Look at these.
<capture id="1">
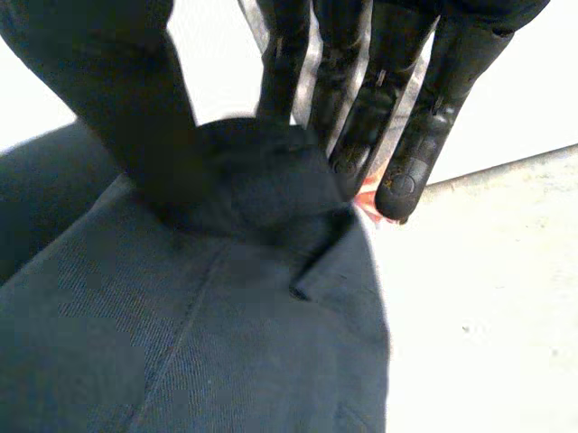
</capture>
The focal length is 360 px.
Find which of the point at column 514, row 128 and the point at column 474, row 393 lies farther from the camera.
point at column 514, row 128
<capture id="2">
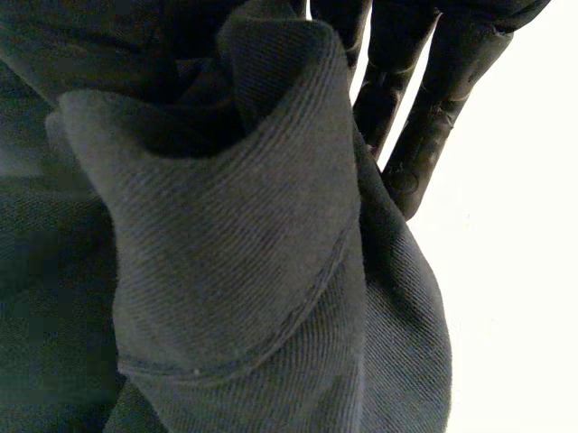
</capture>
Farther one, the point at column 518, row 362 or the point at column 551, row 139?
point at column 551, row 139
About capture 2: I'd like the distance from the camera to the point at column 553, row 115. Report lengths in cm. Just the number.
49.2
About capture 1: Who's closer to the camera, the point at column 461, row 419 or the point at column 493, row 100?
point at column 461, row 419
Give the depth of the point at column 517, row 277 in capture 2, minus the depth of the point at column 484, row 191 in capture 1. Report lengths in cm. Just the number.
-32.2
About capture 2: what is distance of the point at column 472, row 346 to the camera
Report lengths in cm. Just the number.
42.1
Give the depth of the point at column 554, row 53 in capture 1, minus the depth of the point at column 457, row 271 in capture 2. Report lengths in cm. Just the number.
17.2
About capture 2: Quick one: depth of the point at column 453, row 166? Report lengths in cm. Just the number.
47.6
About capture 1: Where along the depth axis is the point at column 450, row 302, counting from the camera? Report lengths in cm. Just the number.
64.3
